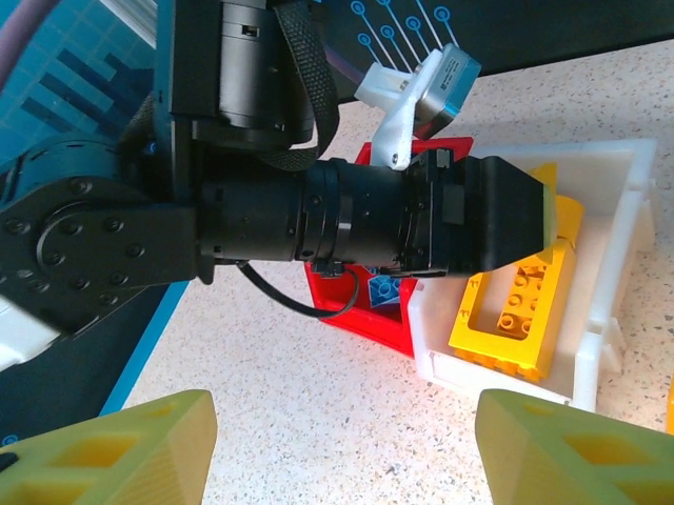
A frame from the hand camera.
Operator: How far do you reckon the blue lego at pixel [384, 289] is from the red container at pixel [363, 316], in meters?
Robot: 0.041 meters.
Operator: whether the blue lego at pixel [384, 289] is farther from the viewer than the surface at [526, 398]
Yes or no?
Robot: Yes.
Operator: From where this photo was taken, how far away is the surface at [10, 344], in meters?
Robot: 0.156 meters.
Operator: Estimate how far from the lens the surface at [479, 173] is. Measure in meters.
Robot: 0.210 meters.
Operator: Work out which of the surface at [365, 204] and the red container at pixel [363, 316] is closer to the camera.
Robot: The surface at [365, 204].
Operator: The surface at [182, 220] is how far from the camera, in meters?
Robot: 0.163 meters.
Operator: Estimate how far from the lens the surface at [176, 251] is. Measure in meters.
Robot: 0.168 meters.
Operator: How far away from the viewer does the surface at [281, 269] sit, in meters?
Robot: 0.533 meters.
